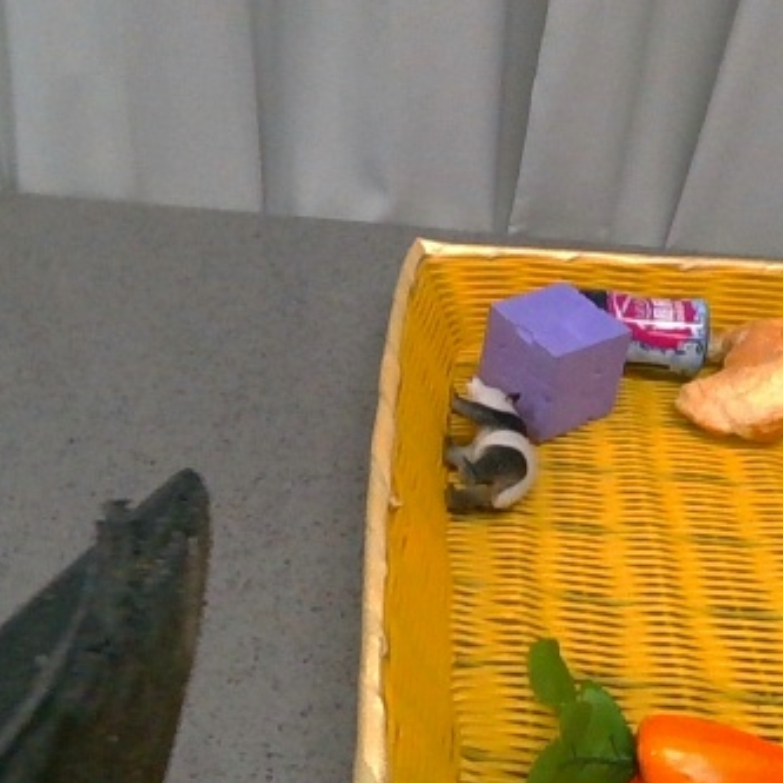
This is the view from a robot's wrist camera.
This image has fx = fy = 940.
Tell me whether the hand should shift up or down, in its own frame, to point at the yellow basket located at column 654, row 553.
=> down
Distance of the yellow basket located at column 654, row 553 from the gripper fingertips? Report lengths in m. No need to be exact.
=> 0.38 m
